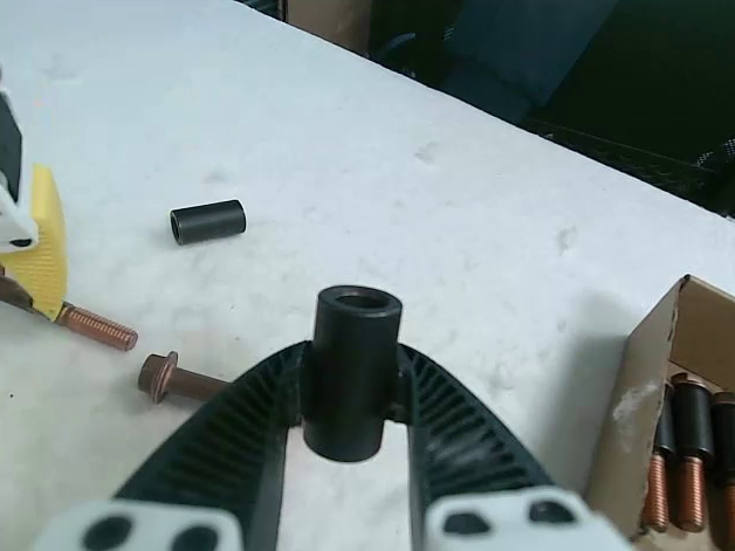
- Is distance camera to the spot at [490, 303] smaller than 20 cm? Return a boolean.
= False
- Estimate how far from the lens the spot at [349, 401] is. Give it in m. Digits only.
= 0.123
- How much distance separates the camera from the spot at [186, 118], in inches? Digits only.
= 13.5
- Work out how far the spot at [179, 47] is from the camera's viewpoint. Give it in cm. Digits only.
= 40.3
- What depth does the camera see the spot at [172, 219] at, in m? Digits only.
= 0.261
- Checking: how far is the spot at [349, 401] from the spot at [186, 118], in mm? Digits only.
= 279
